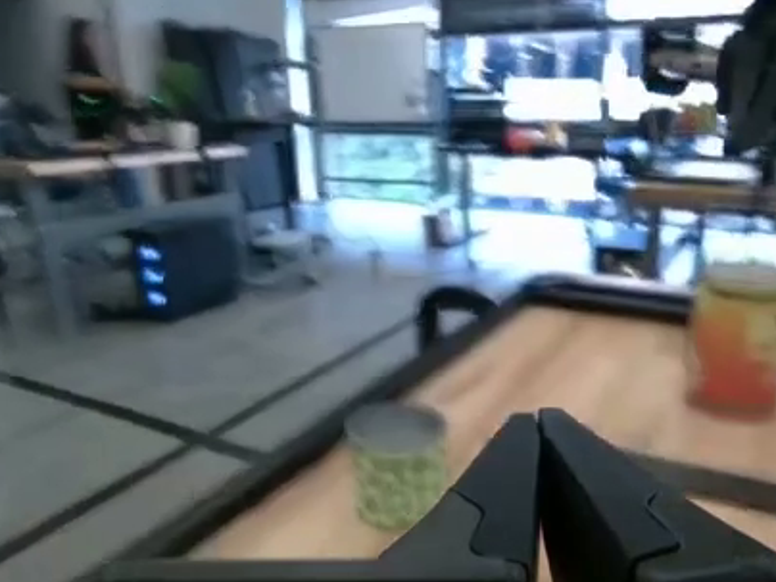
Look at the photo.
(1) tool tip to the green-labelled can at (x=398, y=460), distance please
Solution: Around 28.3 centimetres to the green-labelled can at (x=398, y=460).
